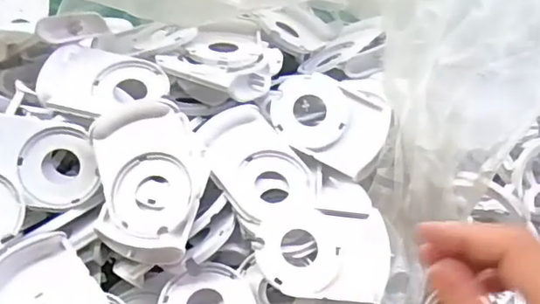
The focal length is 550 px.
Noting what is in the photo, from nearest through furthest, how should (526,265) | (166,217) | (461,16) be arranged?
1. (526,265)
2. (166,217)
3. (461,16)

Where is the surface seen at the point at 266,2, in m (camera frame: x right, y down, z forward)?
(-0.003, -0.114, 0.422)

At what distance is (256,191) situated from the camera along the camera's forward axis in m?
0.36

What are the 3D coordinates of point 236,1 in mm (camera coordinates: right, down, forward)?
(-25, -111, 409)

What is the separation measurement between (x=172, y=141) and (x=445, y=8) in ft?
0.72

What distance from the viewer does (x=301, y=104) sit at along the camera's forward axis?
0.39 m

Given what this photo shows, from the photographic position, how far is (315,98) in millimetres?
391

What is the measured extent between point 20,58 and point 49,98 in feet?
0.33

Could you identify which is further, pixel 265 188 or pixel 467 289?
pixel 265 188

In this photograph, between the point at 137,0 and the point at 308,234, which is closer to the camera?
the point at 308,234

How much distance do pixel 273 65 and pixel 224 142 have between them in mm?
96

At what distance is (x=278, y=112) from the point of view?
0.39 meters

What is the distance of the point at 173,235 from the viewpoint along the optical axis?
0.33 meters

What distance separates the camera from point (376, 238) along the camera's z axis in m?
0.34

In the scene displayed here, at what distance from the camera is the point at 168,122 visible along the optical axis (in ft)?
1.14

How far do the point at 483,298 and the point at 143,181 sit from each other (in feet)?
0.67

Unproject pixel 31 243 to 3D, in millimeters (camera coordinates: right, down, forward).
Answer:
(-142, 54, 329)

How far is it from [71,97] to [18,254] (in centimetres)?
11.2

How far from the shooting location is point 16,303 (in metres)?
0.31

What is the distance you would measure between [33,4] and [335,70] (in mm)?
357

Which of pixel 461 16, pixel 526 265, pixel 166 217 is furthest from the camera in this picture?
pixel 461 16

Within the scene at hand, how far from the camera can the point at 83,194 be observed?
0.36 meters

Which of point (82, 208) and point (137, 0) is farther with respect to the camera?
point (137, 0)
